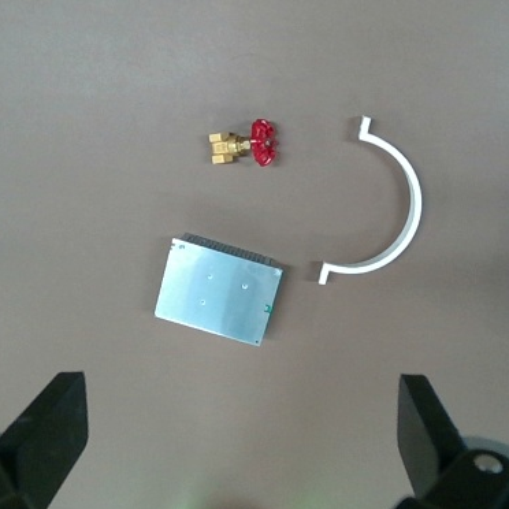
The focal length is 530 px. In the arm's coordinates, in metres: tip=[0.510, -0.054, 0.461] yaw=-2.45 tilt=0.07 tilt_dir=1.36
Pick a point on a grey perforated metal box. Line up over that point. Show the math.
Grey perforated metal box: pixel (220, 286)
Going straight down, the gripper lands at: (288, 203)
Error right in the image ≈ -0.078 m
Error up in the image ≈ -0.091 m
Image right, in the arm's axes = (cos(yaw), sin(yaw)) = (cos(-2.45), sin(-2.45)) = (-0.770, -0.638)
Image up, in the arm's axes = (-sin(yaw), cos(yaw)) = (0.638, -0.770)
Move = error right × image right + error up × image up = -0.078 × (-0.770, -0.638) + (-0.091) × (0.638, -0.770) = (0.002, 0.120) m
Goal = tip + move = (0.510, -0.054) + (0.002, 0.120) = (0.512, 0.066) m
Distance to move = √(0.002² + 0.120²) = 0.120 m
Already lined up (within 0.02 m)? 0.120 ≥ 0.02, so no
